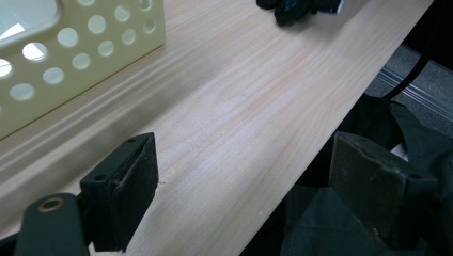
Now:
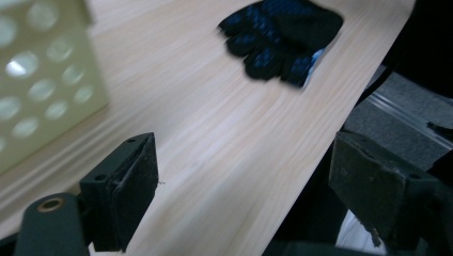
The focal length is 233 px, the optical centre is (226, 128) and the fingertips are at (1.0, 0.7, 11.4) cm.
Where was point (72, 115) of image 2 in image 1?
[132, 51]
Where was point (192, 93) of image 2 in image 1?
[236, 39]
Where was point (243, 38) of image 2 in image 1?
out of view
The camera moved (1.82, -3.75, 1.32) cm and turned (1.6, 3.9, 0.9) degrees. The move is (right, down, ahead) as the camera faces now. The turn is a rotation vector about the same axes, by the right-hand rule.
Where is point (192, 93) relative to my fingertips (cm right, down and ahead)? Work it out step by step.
Same point in image 1: (236, 39)
Lens distortion: small
Without the rotation = (236, 39) rotated by (-1.6, -3.9, -0.9) degrees = (219, 46)
Shift in y = 46 − 93 = -47 px
Pixels from centre = 46 − 128 = -82 px
Depth = (focal length × move down − pixels from centre × move ahead) / shift = (233 × (-3.75) − (-82) × 1.32) / (-47) = (-873.75 − (-108.24)) / (-47) = -765.51 / (-47) = 16.3 cm
Right of the camera = (x − centre x) × depth / focal length = (192 − 226) × 16.3 / 233 = -2.4 cm
Down from the camera = (y − centre y) × depth / focal length = (93 − 128) × 16.3 / 233 = -2.4 cm
Offset = (right, down, depth) − fingertips = (-2.4, -2.4, 16.3) − (1.0, 0.7, 11.4) = (-3.4, -3.1, 4.9) cm
Is that point where the fingertips would close? no
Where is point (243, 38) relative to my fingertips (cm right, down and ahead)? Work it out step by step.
Same point in image 1: out of view, so can't triangulate
Depth ≈ 20.0 cm
Right of the camera = (x − centre x) × depth / focal length = (243 − 226) × 20.0 / 233 = 1.5 cm
Down from the camera = (y − centre y) × depth / focal length = (38 − 128) × 20.0 / 233 = -7.7 cm
Offset = (right, down, depth) − fingertips = (1.5, -7.7, 20.0) − (1.0, 0.7, 11.4) = (0.5, -8.4, 8.6) cm
Is that point where the fingertips would close? no
